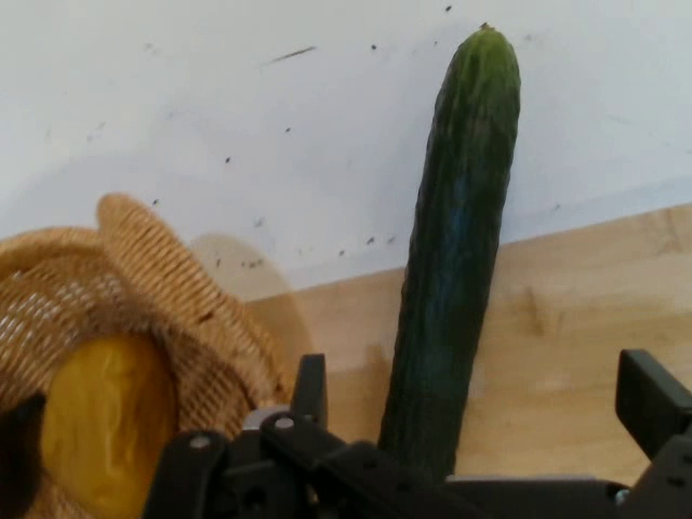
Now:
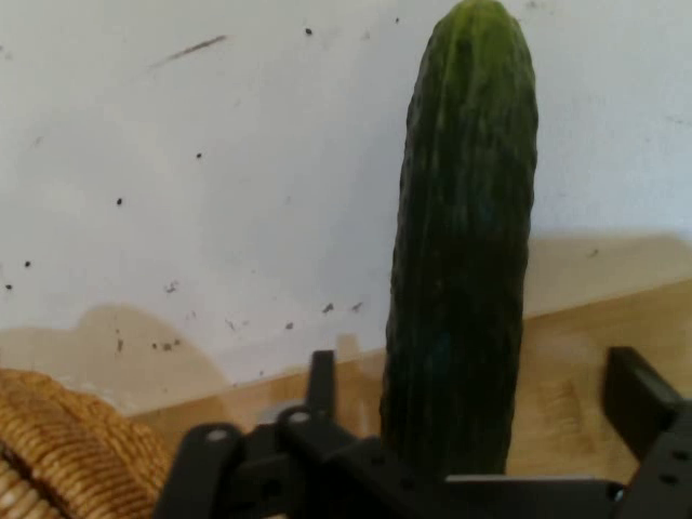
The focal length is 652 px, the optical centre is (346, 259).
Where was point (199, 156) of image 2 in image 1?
[288, 130]
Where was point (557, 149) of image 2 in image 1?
[538, 137]
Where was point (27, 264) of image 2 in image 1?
[155, 202]
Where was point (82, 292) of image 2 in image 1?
[194, 223]
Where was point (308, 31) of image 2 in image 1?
[373, 47]
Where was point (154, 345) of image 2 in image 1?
[242, 263]
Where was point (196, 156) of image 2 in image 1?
[285, 130]
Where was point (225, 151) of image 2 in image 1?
[306, 128]
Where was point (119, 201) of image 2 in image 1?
[227, 160]
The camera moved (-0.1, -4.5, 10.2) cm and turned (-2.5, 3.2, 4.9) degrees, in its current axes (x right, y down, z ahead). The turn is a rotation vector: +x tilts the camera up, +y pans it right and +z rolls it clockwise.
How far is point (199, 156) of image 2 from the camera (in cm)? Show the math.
In image 1: (288, 130)
Lens distortion: small
Without the rotation = (288, 130) rotated by (2.5, -3.2, -4.9) degrees = (238, 106)
Shift in y = 106 − 156 = -50 px
Pixels from centre = 106 − 259 = -153 px
Depth = (focal length × move down − pixels from centre × move ahead) / shift = (652 × (-4.5) − (-153) × 10.2) / (-50) = (-2934 − (-1560.6)) / (-50) = -1373.4 / (-50) = 27.5 cm
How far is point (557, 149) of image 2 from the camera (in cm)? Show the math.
In image 1: (538, 137)
Lens distortion: small
Without the rotation = (538, 137) rotated by (2.5, -3.2, -4.9) degrees = (489, 95)
Shift in x = 489 − 557 = -68 px
Pixels from centre = 489 − 346 = 143 px
Depth = (focal length × move right − pixels from centre × move ahead) / shift = (652 × (-0.1) − 143 × 10.2) / (-68) = (-65.2 − 1458.6) / (-68) = -1523.8 / (-68) = 22.4 cm
